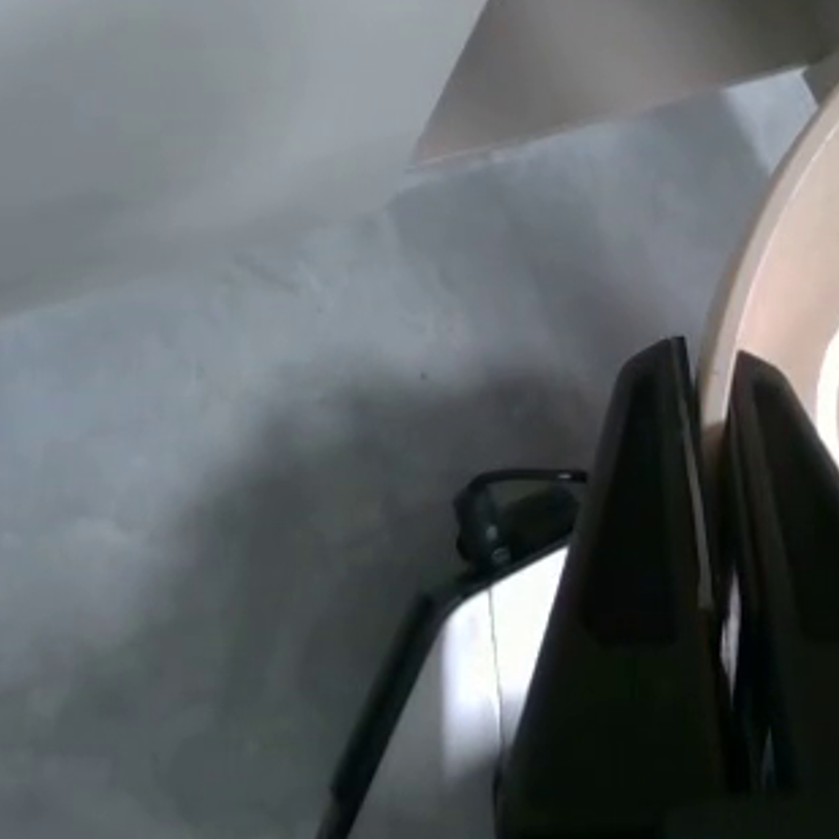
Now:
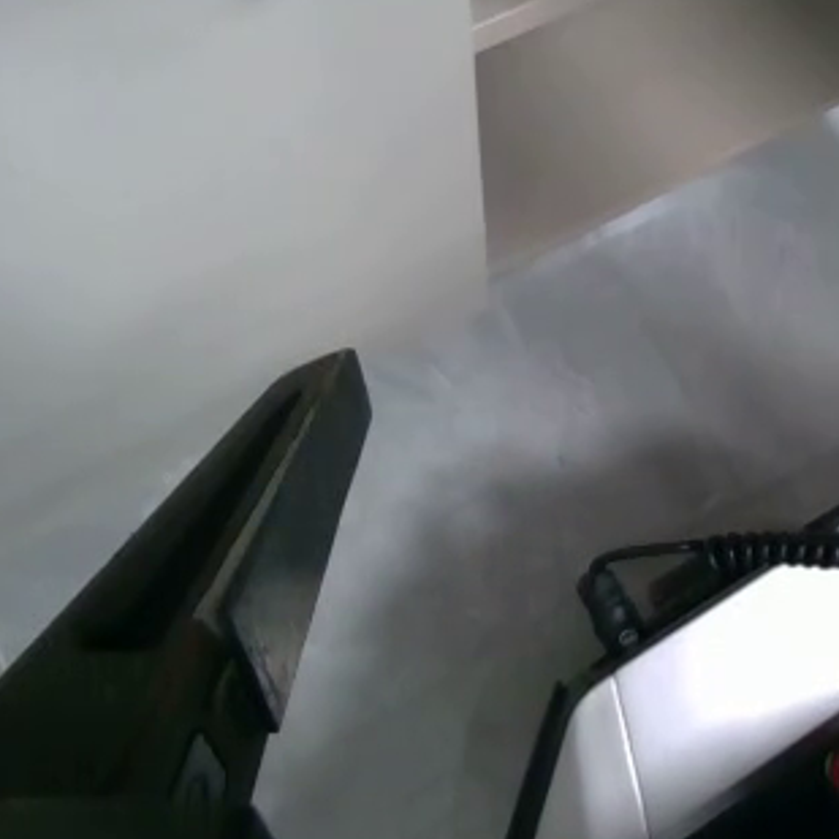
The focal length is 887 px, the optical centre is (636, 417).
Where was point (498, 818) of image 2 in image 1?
[310, 726]
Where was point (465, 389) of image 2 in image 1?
[333, 289]
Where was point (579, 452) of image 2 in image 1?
[442, 371]
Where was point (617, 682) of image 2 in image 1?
[490, 598]
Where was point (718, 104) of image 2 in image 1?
[643, 56]
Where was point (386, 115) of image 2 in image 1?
out of view
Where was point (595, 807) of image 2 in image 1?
[453, 713]
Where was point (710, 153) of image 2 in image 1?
[629, 102]
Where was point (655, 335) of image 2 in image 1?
[532, 268]
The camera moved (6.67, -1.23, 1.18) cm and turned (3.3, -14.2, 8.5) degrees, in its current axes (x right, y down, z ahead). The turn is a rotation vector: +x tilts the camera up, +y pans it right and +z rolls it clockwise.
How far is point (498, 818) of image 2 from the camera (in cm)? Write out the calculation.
In image 1: (310, 726)
Lens distortion: small
Without the rotation = (310, 726) rotated by (-3.3, 14.2, -8.5) degrees = (588, 795)
Disparity in x = 588 − 498 = 90 px
Pixels from centre = 588 − 636 = -48 px
Depth = (focal length × move right − pixels from centre × move ahead) ÷ disparity = (887 × 6.67 − (-48) × 1.18) ÷ 90 = (5916.29 − (-56.64)) ÷ 90 = 5972.93 ÷ 90 = 66.4 cm
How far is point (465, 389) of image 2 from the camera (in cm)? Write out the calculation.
In image 1: (333, 289)
Lens distortion: small
Without the rotation = (333, 289) rotated by (-3.3, 14.2, -8.5) degrees = (553, 374)
Disparity in x = 553 − 465 = 88 px
Pixels from centre = 553 − 636 = -83 px
Depth = (focal length × move right − pixels from centre × move ahead) ÷ disparity = (887 × 6.67 − (-83) × 1.18) ÷ 88 = (5916.29 − (-97.94)) ÷ 88 = 6014.23 ÷ 88 = 68.3 cm
